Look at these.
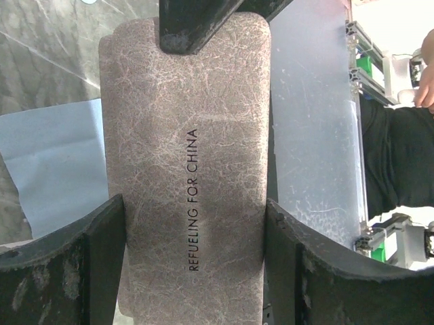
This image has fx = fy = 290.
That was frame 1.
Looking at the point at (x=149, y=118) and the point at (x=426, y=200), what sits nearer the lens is the point at (x=149, y=118).
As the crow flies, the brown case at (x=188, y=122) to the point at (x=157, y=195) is 34 millimetres.
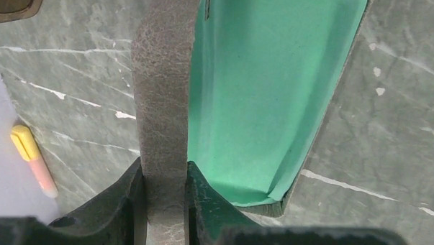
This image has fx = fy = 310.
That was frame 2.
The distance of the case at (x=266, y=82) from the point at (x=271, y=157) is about 56 millimetres.
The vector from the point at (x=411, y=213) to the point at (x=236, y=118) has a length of 120 millimetres.
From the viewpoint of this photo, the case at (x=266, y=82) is 183 millimetres away.
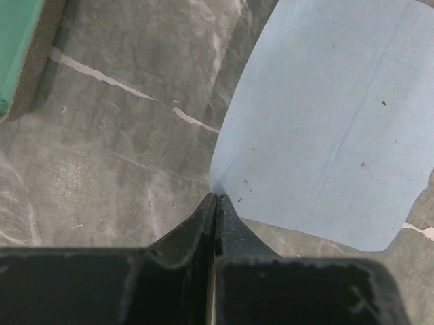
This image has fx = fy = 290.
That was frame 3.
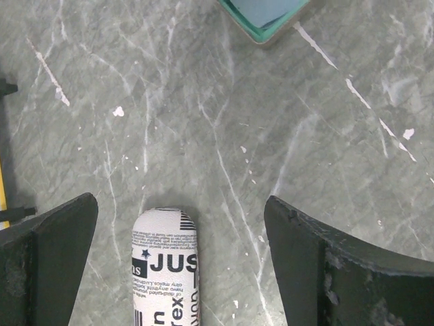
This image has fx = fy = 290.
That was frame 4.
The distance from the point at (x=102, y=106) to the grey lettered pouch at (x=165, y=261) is 173 millimetres.
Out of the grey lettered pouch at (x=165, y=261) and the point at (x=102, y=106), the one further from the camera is the point at (x=102, y=106).
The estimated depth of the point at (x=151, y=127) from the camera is 292 millimetres.
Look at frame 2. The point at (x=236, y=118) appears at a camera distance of 202 millimetres.
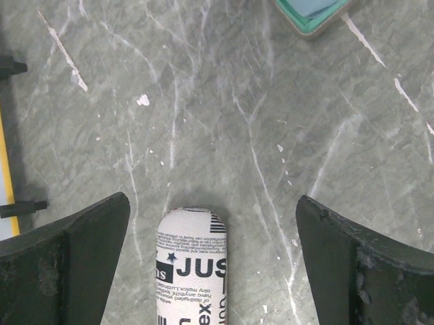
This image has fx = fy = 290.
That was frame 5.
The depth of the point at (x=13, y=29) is 319 millimetres.
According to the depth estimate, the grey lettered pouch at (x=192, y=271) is 240 millimetres from the camera.
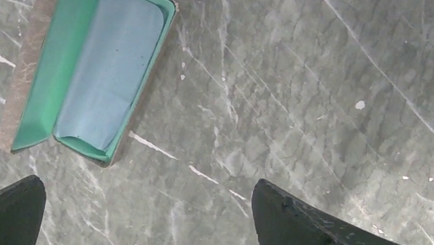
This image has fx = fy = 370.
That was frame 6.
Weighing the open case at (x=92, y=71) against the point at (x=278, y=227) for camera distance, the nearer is the point at (x=278, y=227).
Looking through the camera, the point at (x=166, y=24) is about 308 millimetres away.
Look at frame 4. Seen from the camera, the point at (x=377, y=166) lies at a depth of 246 millimetres.
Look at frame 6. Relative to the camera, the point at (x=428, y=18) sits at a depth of 295 millimetres.
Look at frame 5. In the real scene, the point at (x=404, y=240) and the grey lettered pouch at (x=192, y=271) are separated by 171 millimetres, point to point.
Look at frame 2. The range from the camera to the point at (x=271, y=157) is 213 millimetres.
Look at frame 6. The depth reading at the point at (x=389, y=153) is 313 millimetres.
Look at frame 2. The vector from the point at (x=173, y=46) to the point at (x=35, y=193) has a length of 420 millimetres.
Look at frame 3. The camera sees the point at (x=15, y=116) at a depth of 149 millimetres.
